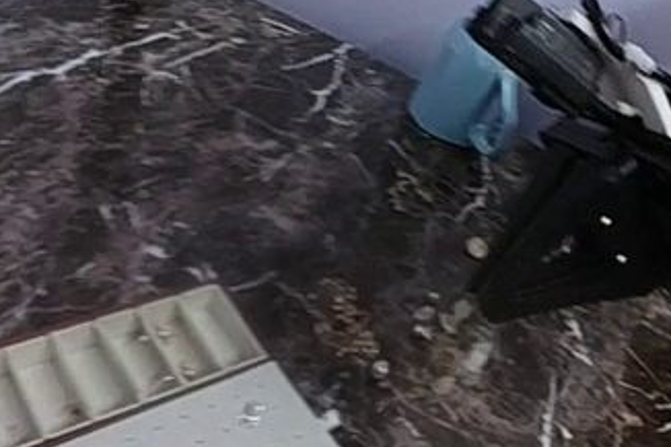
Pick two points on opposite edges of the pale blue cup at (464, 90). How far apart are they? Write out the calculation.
Actual size ≈ 9.3 cm
Endpoints: (428, 70), (517, 119)
Size in pixels = √((517 - 428)² + (119 - 70)²) = 102 px
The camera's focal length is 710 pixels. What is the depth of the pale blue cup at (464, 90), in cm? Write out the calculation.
Distance = focal length · actual size / size in pixels = 710 · 9.3 / 102 = 64.7 cm
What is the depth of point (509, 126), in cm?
60.8
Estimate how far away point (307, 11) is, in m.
0.774
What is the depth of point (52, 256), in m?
0.362
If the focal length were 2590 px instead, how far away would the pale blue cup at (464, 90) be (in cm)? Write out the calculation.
Distance = focal length · actual size / size in pixels = 2590 · 9.3 / 102 = 236.1 cm
